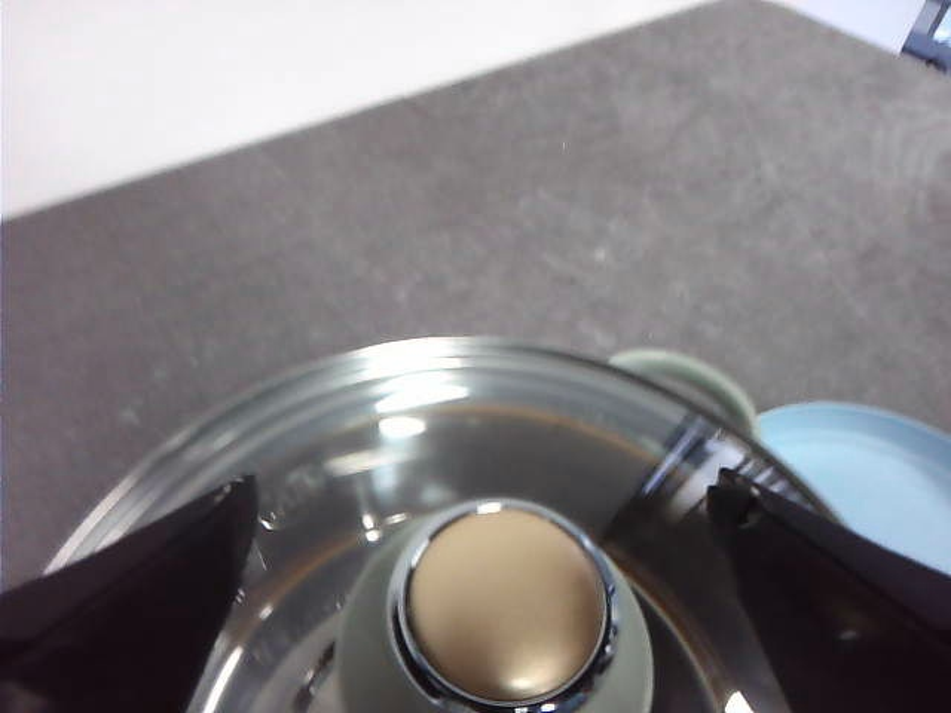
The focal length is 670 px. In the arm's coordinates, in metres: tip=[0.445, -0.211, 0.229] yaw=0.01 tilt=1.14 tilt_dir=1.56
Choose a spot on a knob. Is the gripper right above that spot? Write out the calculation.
Knob: at (505, 602)
Going straight down, the gripper lands at: (483, 546)
Error right in the image ≈ 0.005 m
Error up in the image ≈ -0.012 m
Image right, in the arm's axes = (cos(yaw), sin(yaw)) = (cos(0.01), sin(0.01)) = (1.000, 0.010)
Image up, in the arm's axes = (-sin(yaw), cos(yaw)) = (-0.010, 1.000)
Move = error right × image right + error up × image up = 0.005 × (1.000, 0.010) + (-0.012) × (-0.010, 1.000) = (0.005, -0.012) m
Goal = tip + move = (0.445, -0.211) + (0.005, -0.012) = (0.450, -0.223) m
Distance to move = √(0.005² + (-0.012)²) = 0.013 m
Lined up (within 0.02 m)? 0.013 < 0.02, so yes
